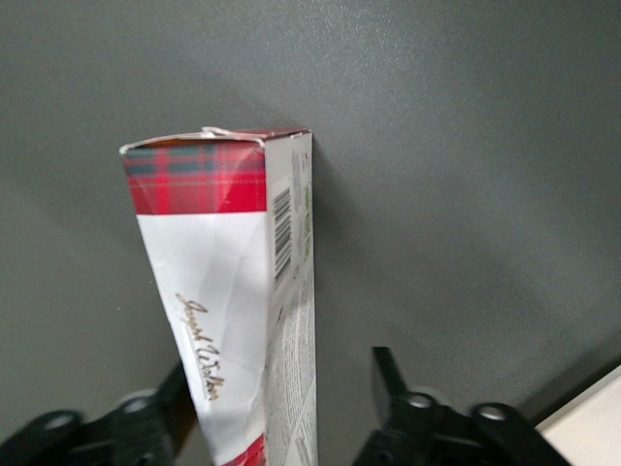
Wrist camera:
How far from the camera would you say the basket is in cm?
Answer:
No basket in this image
Locate the box and estimate the distance from the camera (cm).
Answer:
(228, 282), 10.0 cm
Work out how far the surface at (111, 76) is from the surface at (129, 313). Use cm.
Answer:
13.7
